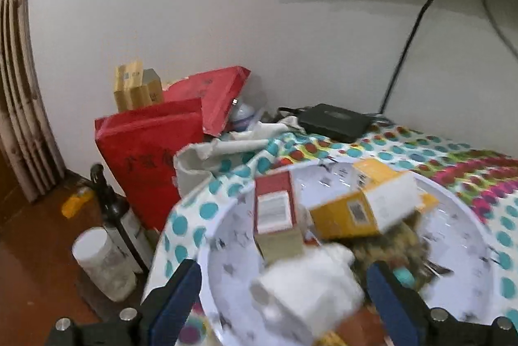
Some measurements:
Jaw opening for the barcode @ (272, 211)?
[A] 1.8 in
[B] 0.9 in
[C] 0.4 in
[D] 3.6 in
[B] 0.9 in
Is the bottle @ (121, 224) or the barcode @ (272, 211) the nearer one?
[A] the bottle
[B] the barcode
[B] the barcode
